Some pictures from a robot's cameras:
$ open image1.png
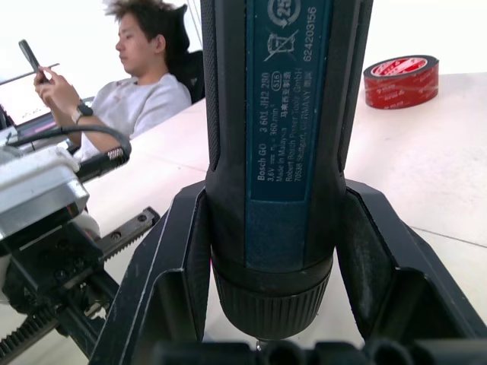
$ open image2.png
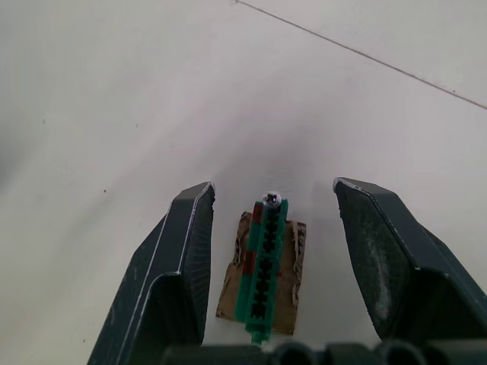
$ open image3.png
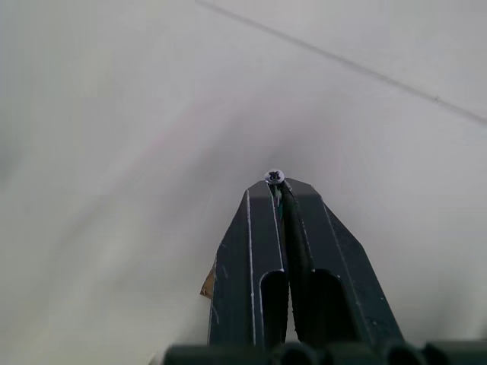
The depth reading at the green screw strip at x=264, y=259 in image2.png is 102 mm.
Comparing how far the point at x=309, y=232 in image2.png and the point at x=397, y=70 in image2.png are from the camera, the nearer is the point at x=309, y=232 in image2.png.
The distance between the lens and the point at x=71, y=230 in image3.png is 126 mm.
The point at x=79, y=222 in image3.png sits 127 mm from the camera.
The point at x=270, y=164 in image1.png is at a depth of 65 mm.
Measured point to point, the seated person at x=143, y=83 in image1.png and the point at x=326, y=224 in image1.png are 980 mm apart.
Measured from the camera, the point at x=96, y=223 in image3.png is 127 mm away.
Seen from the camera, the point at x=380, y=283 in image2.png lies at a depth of 69 mm.
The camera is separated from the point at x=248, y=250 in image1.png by 76 mm.
